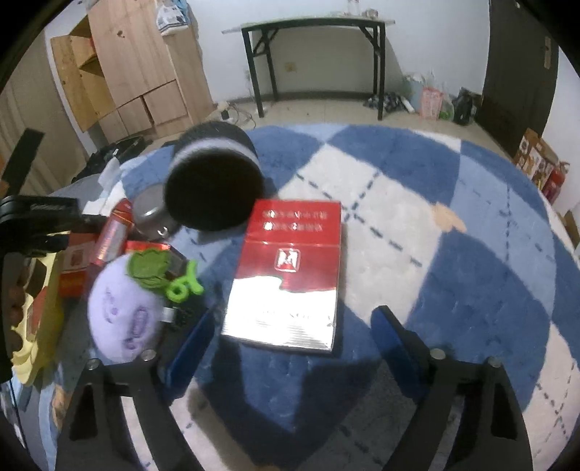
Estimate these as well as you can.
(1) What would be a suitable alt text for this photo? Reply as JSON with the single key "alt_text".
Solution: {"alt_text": "A robot gripper reaching over a patterned cloth toward a red box, with assorted items beside it"}
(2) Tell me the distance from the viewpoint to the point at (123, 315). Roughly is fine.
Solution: 0.10 m
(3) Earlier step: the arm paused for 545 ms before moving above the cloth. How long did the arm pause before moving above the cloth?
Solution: 545 ms
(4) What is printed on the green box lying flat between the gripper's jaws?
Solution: The box between the jaws is red, not green, and it has a small white square logo on it.
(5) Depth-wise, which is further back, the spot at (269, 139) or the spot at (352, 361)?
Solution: the spot at (269, 139)
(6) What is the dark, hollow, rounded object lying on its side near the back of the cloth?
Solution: A dark cylindrical container
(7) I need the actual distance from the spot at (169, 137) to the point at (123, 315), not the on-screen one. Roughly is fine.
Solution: 2.06 m
